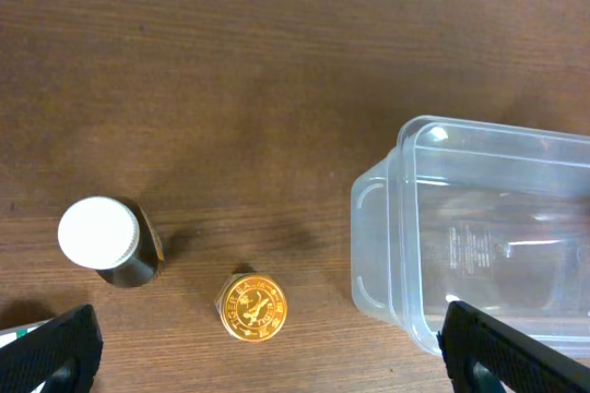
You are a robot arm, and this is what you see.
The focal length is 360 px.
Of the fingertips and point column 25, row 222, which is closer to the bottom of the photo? The fingertips.
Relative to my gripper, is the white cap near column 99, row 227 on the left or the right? Left.
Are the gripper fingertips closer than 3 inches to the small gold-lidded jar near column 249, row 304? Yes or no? No.
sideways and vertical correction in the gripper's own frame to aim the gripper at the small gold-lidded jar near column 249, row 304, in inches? 0.5 inches to the left and 3.0 inches down.
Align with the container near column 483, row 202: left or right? Right.
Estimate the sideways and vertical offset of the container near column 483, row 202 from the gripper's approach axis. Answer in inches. 7.5 inches to the right and 2.9 inches down.
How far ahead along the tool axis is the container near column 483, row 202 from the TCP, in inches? 8.5 inches.
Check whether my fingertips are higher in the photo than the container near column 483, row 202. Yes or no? No.
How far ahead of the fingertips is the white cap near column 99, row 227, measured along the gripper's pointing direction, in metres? 0.056 metres.
